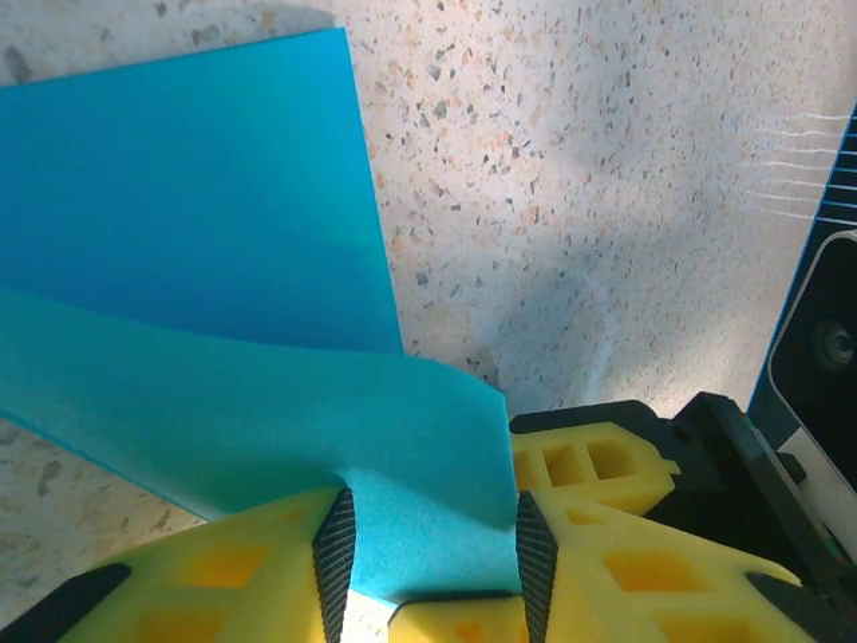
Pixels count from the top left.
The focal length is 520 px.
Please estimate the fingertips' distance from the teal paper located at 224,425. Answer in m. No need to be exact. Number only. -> 0.04
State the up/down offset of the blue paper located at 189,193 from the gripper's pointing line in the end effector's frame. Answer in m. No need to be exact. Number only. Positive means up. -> 0.06
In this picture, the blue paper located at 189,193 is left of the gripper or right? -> left
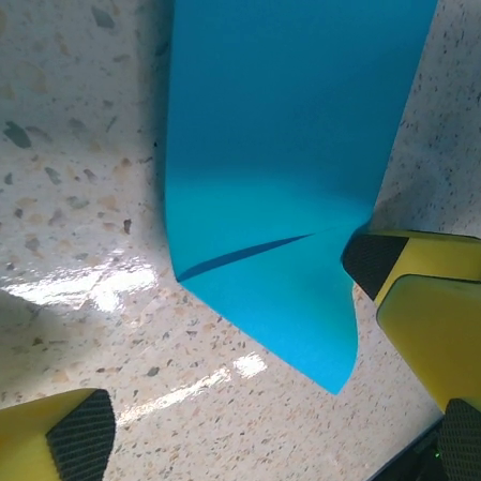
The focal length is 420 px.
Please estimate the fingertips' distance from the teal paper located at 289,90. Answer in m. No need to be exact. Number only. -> 0.08
